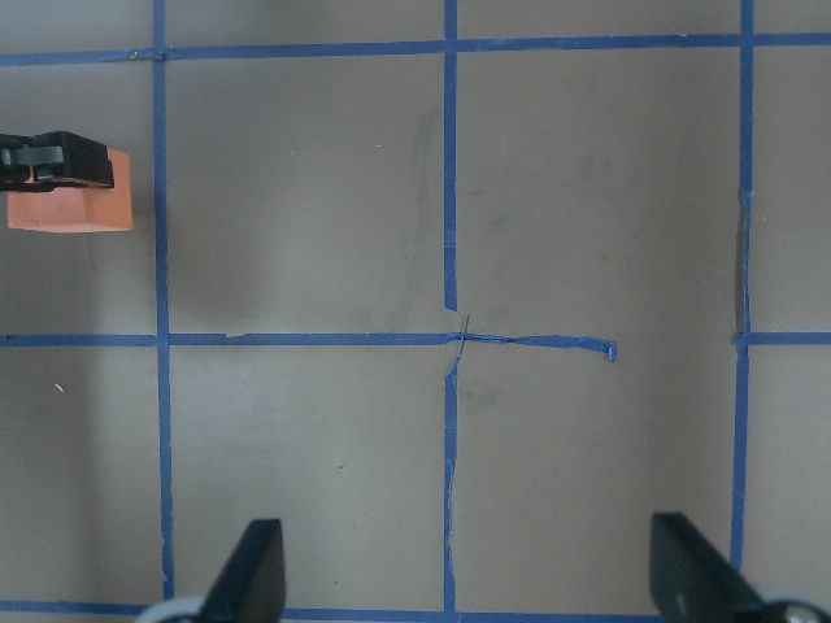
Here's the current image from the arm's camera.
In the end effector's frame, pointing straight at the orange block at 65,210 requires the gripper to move up.
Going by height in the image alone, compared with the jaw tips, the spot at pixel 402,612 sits lower.
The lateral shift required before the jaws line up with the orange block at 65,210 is 27.5cm left.
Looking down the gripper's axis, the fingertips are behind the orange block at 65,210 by 29.3cm.
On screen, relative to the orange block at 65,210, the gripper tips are lower.
